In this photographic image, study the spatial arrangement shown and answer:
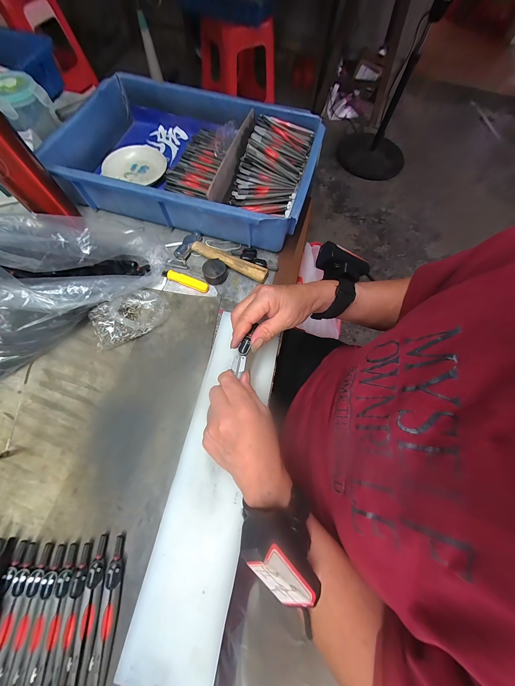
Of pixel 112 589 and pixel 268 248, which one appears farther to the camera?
pixel 268 248

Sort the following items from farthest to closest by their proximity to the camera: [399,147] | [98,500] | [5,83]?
[399,147] > [5,83] > [98,500]

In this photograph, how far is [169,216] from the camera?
0.40m

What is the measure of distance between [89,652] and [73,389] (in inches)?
10.65

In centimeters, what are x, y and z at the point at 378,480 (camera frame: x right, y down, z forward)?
(9.9, 11.2, 19.2)

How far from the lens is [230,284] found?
1.294 ft

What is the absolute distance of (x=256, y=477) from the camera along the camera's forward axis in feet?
0.74

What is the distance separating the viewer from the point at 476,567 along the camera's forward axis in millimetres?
127

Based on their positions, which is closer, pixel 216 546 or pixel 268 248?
pixel 216 546

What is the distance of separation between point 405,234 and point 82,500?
1.69 m

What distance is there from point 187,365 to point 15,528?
25.8 cm

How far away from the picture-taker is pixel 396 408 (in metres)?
0.20

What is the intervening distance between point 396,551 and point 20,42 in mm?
1130

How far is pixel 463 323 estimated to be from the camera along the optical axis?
0.18 m

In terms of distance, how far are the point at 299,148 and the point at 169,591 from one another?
2.271ft

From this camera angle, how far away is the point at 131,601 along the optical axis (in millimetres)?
247

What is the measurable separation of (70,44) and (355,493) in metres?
2.50

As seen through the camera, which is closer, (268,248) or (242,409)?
(242,409)

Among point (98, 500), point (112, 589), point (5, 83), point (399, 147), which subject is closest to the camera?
point (112, 589)

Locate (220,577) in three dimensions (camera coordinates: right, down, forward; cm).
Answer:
(-4.0, 25.1, 25.2)

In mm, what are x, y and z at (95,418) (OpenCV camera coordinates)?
(-214, 99, 313)

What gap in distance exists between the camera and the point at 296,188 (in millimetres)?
440

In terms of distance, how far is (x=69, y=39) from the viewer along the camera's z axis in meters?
1.36
